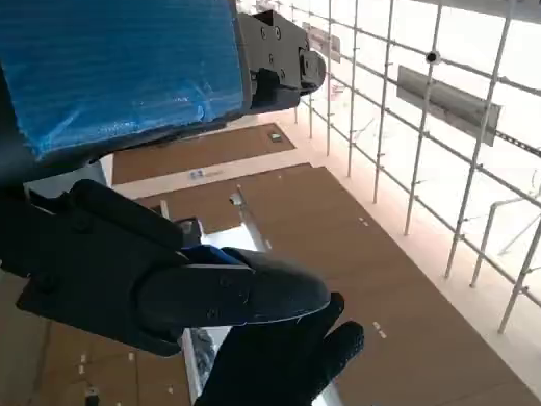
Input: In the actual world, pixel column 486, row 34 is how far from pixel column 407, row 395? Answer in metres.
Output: They're about 2.297 m apart.
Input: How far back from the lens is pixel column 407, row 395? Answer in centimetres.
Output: The camera is 212.0 cm from pixel column 407, row 395.
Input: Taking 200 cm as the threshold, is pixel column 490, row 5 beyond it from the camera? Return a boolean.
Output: true
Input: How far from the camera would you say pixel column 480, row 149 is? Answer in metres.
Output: The camera is 2.920 m from pixel column 480, row 149.
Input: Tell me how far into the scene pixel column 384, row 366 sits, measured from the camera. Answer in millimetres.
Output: Somewhere near 2252 mm.
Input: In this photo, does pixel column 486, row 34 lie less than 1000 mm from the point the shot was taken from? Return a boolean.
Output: false
